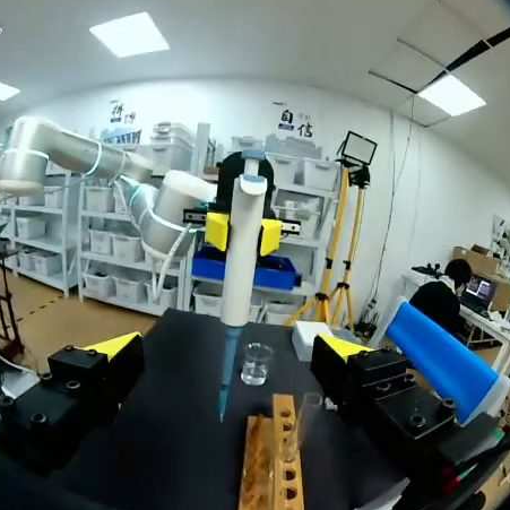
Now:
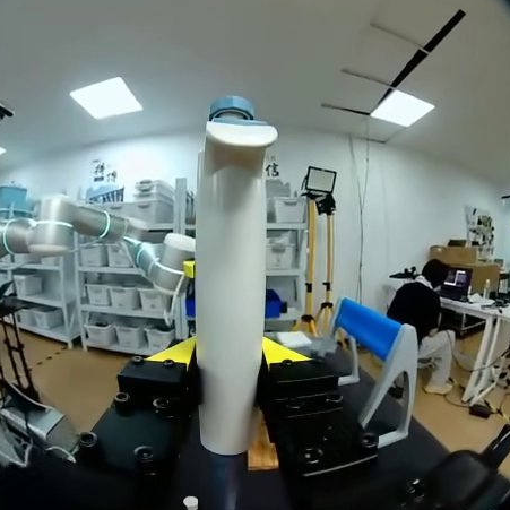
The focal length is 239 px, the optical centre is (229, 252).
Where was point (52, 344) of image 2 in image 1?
[49, 291]
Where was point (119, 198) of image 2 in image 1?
[135, 140]
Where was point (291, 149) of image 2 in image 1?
[328, 113]
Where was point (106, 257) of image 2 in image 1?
[113, 202]
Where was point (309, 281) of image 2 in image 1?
[330, 256]
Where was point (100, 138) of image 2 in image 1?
[121, 79]
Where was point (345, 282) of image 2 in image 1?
[366, 264]
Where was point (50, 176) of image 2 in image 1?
[65, 117]
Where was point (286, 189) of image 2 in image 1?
[317, 153]
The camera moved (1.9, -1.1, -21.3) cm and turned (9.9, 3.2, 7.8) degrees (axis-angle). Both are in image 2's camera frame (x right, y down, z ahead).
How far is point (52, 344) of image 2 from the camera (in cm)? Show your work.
Same point in image 1: (49, 291)
Lens distortion: too large to triangulate
Estimated depth ≈ 214.7 cm
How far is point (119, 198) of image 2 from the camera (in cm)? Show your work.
Same point in image 1: (135, 140)
Lens distortion: too large to triangulate
Estimated depth ≈ 264.8 cm
